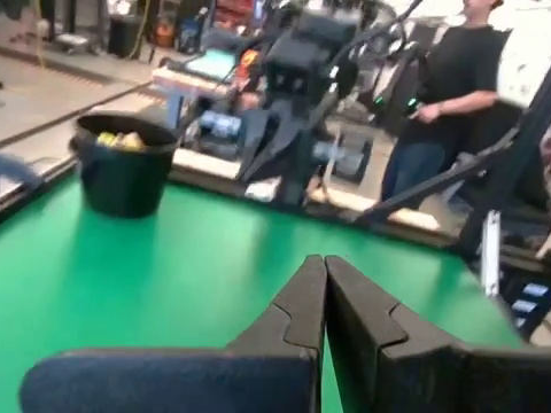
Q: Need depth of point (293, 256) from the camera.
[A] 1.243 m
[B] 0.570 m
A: [B]
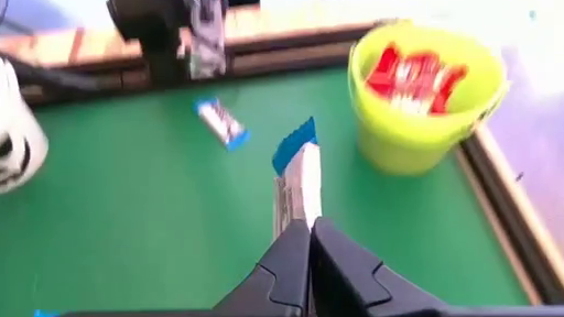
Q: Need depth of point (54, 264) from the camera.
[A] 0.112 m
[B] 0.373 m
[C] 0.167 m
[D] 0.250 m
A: [B]
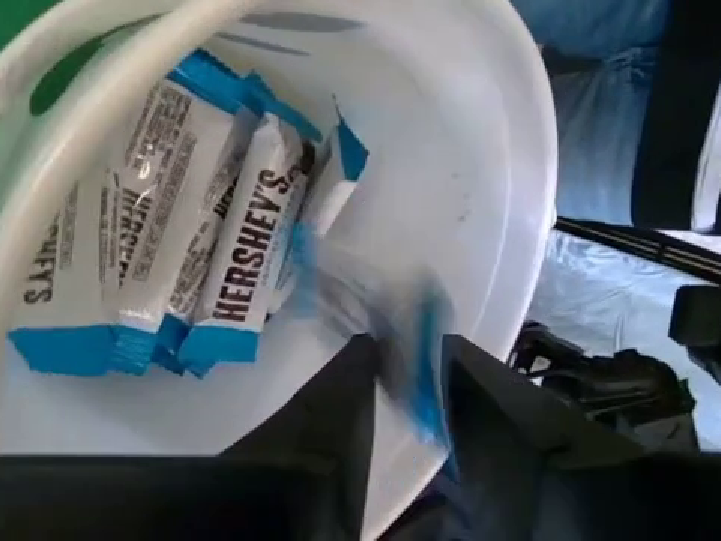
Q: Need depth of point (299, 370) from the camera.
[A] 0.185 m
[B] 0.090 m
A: [A]
